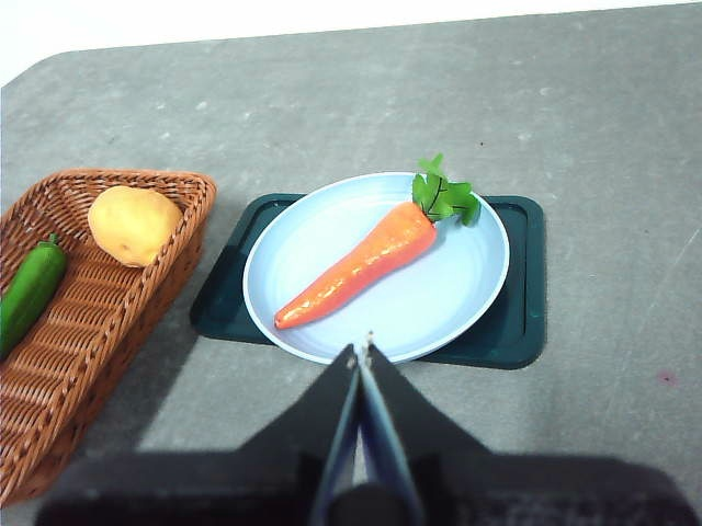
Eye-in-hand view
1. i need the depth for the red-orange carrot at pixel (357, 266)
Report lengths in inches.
14.0 inches
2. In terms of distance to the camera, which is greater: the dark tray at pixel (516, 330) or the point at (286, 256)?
the point at (286, 256)
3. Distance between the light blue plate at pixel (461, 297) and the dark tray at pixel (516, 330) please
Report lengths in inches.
1.7 inches
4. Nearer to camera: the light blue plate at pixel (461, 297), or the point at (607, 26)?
the light blue plate at pixel (461, 297)
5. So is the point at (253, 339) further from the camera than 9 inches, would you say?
yes
